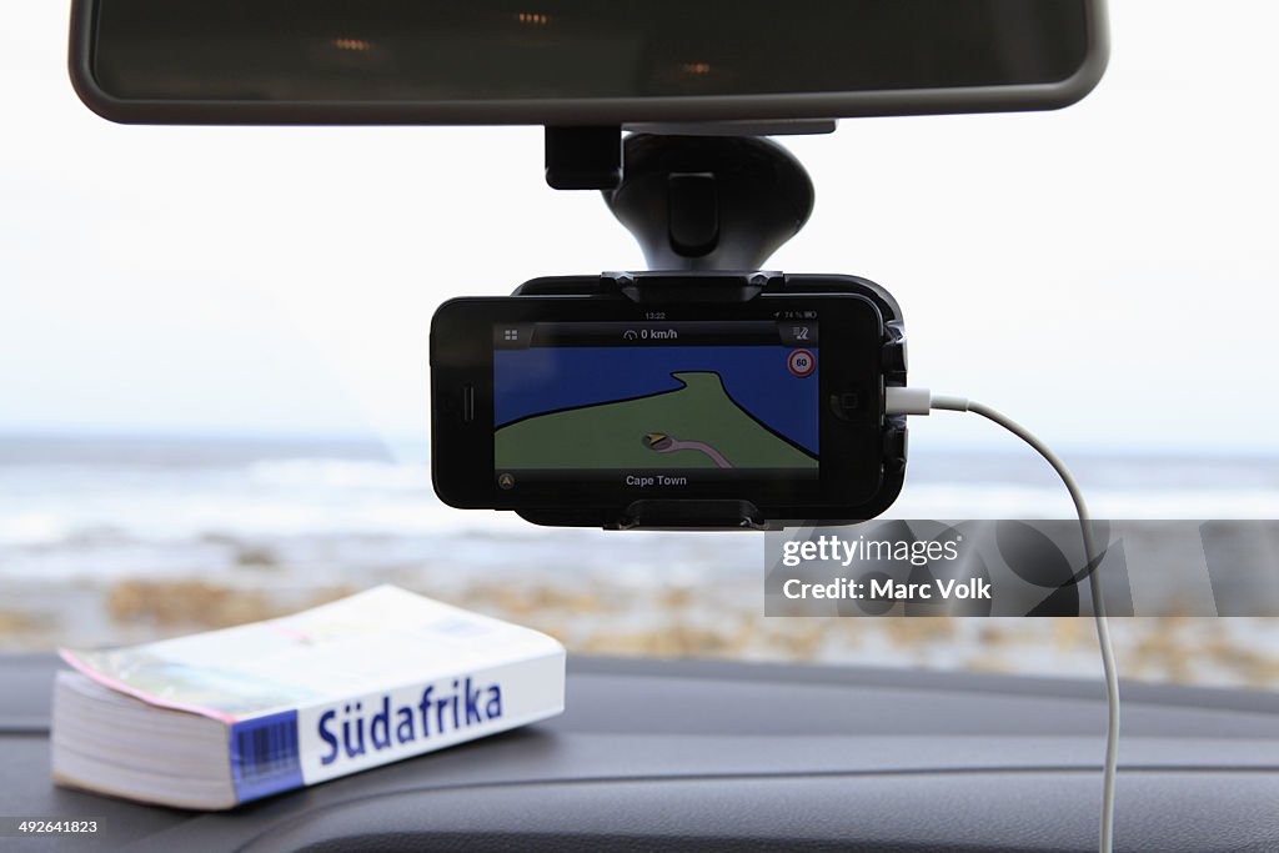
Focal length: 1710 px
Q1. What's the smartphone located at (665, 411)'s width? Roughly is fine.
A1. About 6 cm

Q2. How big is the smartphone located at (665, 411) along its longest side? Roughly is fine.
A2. About 12 cm

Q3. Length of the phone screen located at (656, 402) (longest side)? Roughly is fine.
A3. About 8 cm

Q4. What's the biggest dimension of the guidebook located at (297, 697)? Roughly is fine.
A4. About 20 cm

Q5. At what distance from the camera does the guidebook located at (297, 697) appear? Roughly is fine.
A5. About 65 cm

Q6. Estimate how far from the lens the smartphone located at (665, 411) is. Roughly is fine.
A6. About 45 cm

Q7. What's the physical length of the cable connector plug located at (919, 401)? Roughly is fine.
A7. About 2 cm

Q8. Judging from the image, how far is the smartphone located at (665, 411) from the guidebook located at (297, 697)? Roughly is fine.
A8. About 26 cm

